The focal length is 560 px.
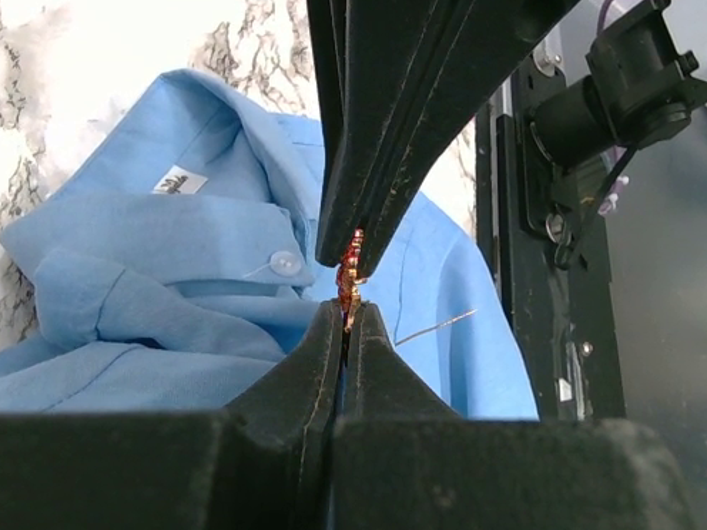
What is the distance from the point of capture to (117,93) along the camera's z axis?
280mm

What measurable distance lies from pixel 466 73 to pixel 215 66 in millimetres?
249

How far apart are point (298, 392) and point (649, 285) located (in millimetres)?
518

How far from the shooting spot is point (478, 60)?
10.1cm

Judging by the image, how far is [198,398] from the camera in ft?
0.468

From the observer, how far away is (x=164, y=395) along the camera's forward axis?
0.141 metres

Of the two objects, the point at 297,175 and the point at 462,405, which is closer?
the point at 297,175

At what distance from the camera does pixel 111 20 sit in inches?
11.42

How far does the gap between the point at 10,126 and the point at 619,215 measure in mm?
494

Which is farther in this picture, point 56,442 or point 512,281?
point 512,281

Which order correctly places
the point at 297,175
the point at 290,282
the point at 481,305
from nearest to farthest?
1. the point at 290,282
2. the point at 297,175
3. the point at 481,305

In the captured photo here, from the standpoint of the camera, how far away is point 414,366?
326 millimetres

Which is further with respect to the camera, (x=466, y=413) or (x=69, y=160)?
(x=466, y=413)

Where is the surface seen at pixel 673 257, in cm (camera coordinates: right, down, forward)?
(33.2, -0.8, 56.3)

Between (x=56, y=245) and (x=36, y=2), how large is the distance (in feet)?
0.494

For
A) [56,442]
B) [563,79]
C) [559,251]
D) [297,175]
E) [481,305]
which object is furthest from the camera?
[563,79]

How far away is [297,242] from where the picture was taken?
215 millimetres

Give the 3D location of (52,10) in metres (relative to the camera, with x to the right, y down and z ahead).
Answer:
(-0.148, -0.125, 0.273)

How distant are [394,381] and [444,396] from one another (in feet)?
0.828

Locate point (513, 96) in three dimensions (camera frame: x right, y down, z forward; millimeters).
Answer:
(142, -150, 484)

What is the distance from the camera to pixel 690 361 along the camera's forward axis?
1.703 feet

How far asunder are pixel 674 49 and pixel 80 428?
1.390ft

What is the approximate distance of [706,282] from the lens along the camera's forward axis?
588 millimetres
